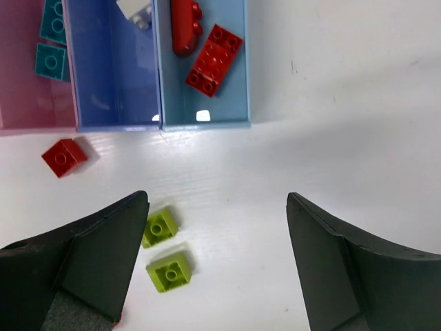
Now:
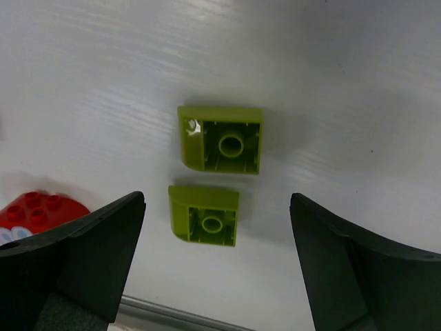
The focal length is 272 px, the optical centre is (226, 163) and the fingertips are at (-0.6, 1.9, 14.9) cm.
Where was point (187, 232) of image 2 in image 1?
[161, 286]
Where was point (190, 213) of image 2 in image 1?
[156, 272]
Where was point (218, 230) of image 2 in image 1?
[175, 278]
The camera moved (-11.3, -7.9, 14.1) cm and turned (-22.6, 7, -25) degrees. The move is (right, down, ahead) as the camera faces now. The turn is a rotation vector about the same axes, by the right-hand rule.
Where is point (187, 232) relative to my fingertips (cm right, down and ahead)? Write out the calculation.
In image 1: (161, 286)
Lens distortion: small
With the camera's turn undone = (161, 286) rotated by (22.6, -7, 25) degrees = (109, 133)
Disparity in y = 133 − 232 = -99 px
Pixels from centre = 133 − 163 = -30 px
Depth = (focal length × move down − pixels from centre × move ahead) ÷ disparity = (272 × (-7.9) − (-30) × 14.1) ÷ (-99) = (-2148.8 − (-423)) ÷ (-99) = -1725.8 ÷ (-99) = 17.4 cm
Right of the camera = (x − centre x) × depth ÷ focal length = (187 − 226) × 17.4 ÷ 272 = -2.5 cm
Down from the camera = (y − centre y) × depth ÷ focal length = (232 − 163) × 17.4 ÷ 272 = 4.4 cm
Offset = (right, down, depth) − fingertips = (-2.5, 4.4, 17.4) − (-0.6, 1.9, 14.9) = (-1.9, 2.5, 2.5) cm
Between the fingers? no
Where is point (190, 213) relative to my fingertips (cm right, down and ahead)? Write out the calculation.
In image 1: (156, 272)
Lens distortion: small
With the camera's turn undone = (156, 272) rotated by (22.6, -7, 25) degrees = (108, 119)
Disparity in y = 119 − 213 = -94 px
Pixels from centre = 119 − 163 = -44 px
Depth = (focal length × move down − pixels from centre × move ahead) ÷ disparity = (272 × (-7.9) − (-44) × 14.1) ÷ (-94) = (-2148.8 − (-620.4)) ÷ (-94) = -1528.4 ÷ (-94) = 16.3 cm
Right of the camera = (x − centre x) × depth ÷ focal length = (190 − 226) × 16.3 ÷ 272 = -2.2 cm
Down from the camera = (y − centre y) × depth ÷ focal length = (213 − 163) × 16.3 ÷ 272 = 3.0 cm
Offset = (right, down, depth) − fingertips = (-2.2, 3.0, 16.3) − (-0.6, 1.9, 14.9) = (-1.6, 1.1, 1.4) cm
Between the fingers? maybe
